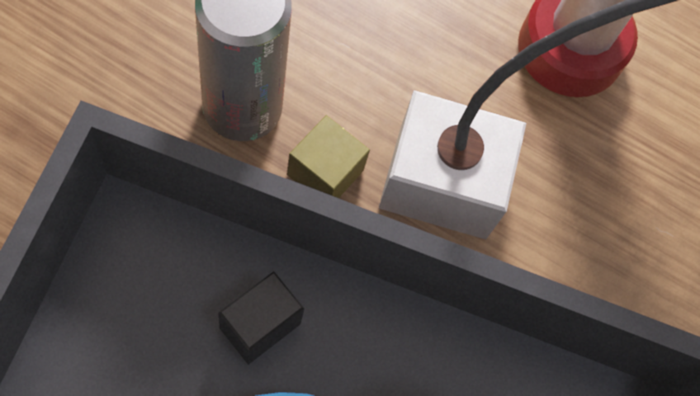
**Could you estimate how far the block located at (261, 318) is from the camera, in centimeters? Round it.**
About 57cm

**Estimate the camera's range to the can located at (243, 64). [centimeters] Round it.**
About 56cm

**For this image, determine the depth of the spot at pixel (655, 384). [centimeters] Round it.**
About 63cm

